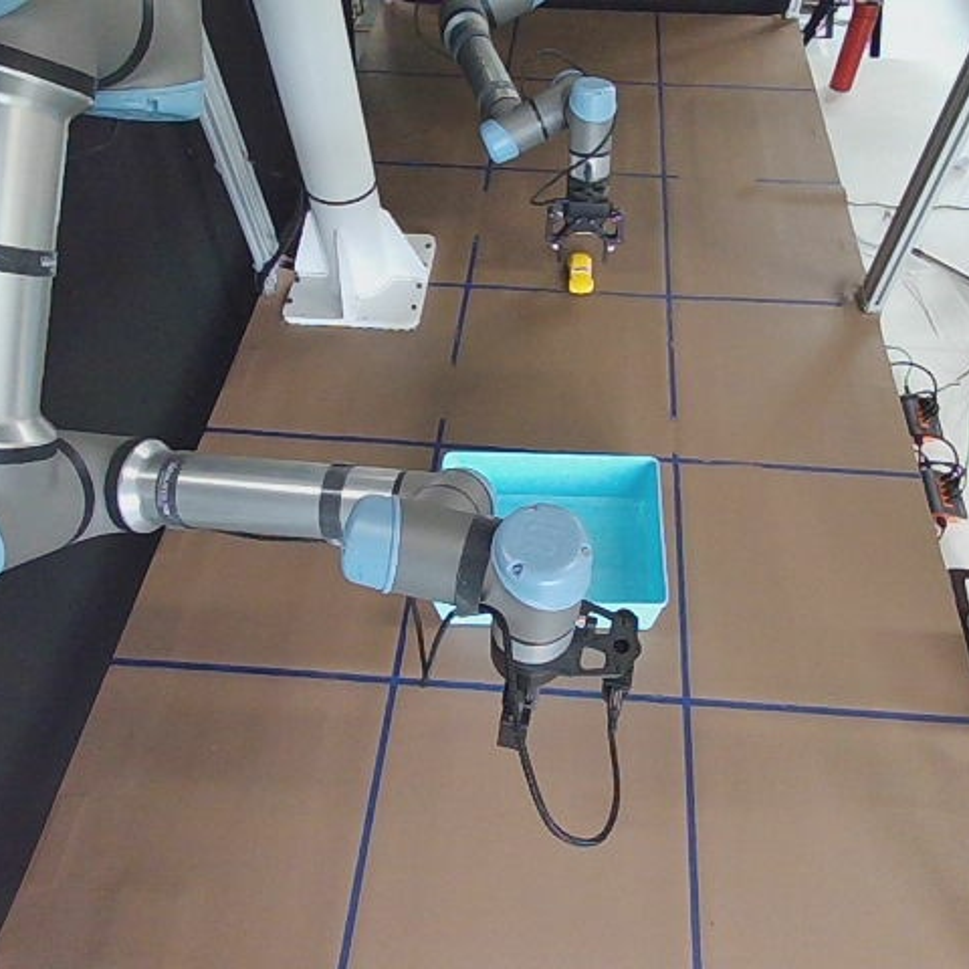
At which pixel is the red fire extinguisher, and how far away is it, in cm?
(844, 75), 208.7 cm
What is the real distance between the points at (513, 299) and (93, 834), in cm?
107.5
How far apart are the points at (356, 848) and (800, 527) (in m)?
0.78
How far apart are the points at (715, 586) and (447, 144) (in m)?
1.25
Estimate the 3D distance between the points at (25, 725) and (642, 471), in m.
0.94
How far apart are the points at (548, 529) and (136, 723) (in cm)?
75.2
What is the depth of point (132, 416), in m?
1.21
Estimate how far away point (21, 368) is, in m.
0.60
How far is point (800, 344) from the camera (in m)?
1.40
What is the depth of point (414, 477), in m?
0.71
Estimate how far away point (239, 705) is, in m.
1.00
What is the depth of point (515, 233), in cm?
157.7
